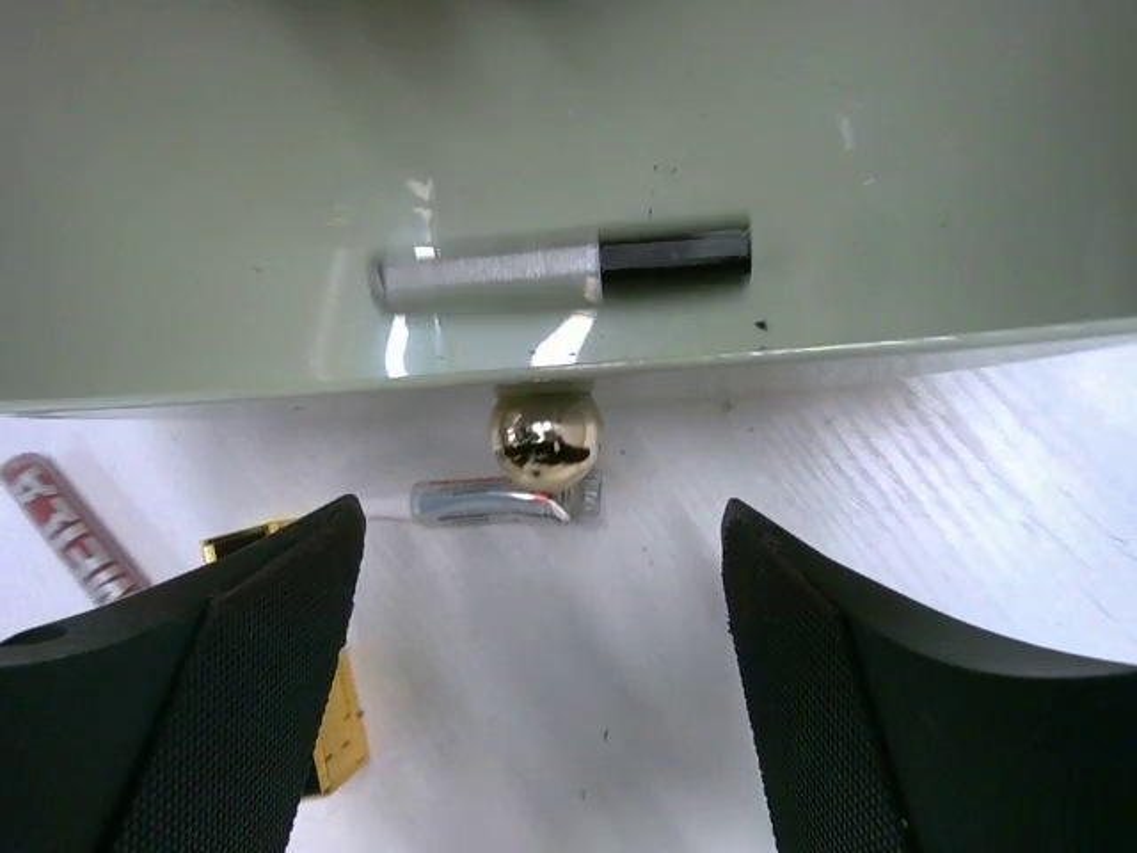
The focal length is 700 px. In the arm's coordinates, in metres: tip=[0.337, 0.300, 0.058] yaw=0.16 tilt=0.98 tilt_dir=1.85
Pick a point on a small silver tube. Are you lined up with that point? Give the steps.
Small silver tube: pixel (505, 503)
Going straight down, the gripper lands at: (573, 510)
Gap right in the image ≈ -0.020 m
Gap up in the image ≈ 0.001 m
Image right, in the arm's axes = (cos(yaw), sin(yaw)) = (cos(0.16), sin(0.16)) = (0.987, 0.159)
Image up, in the arm's axes = (-sin(yaw), cos(yaw)) = (-0.159, 0.987)
Move = gap right × image right + gap up × image up = -0.020 × (0.987, 0.159) + 0.001 × (-0.159, 0.987) = (-0.020, -0.002) m
Target = tip + move = (0.337, 0.300) + (-0.020, -0.002) = (0.317, 0.298) m
Distance to move = √((-0.020)² + (-0.002)²) = 0.02010 m
Lined up (within 0.02 m)? 0.02010 ≥ 0.02, so no
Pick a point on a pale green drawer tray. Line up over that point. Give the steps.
Pale green drawer tray: pixel (887, 159)
Going straight down, the gripper lands at: (573, 510)
Gap right in the image ≈ 0.081 m
Gap up in the image ≈ 0.086 m
Image right, in the arm's axes = (cos(yaw), sin(yaw)) = (cos(0.16), sin(0.16)) = (0.987, 0.159)
Image up, in the arm's axes = (-sin(yaw), cos(yaw)) = (-0.159, 0.987)
Move = gap right × image right + gap up × image up = 0.081 × (0.987, 0.159) + 0.086 × (-0.159, 0.987) = (0.066, 0.098) m
Target = tip + move = (0.337, 0.300) + (0.066, 0.098) = (0.403, 0.398) m
Distance to move = √(0.066² + 0.098²) = 0.118 m
Lined up already (within 0.02 m)? 0.118 ≥ 0.02, so no
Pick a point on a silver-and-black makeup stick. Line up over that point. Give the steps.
Silver-and-black makeup stick: pixel (560, 271)
Going straight down, the gripper lands at: (573, 510)
Gap right in the image ≈ 0.001 m
Gap up in the image ≈ 0.060 m
Image right, in the arm's axes = (cos(yaw), sin(yaw)) = (cos(0.16), sin(0.16)) = (0.987, 0.159)
Image up, in the arm's axes = (-sin(yaw), cos(yaw)) = (-0.159, 0.987)
Move = gap right × image right + gap up × image up = 0.001 × (0.987, 0.159) + 0.060 × (-0.159, 0.987) = (-0.009, 0.059) m
Target = tip + move = (0.337, 0.300) + (-0.009, 0.059) = (0.328, 0.359) m
Distance to move = √((-0.009)² + 0.059²) = 0.060 m
Lined up already (within 0.02 m)? 0.060 ≥ 0.02, so no
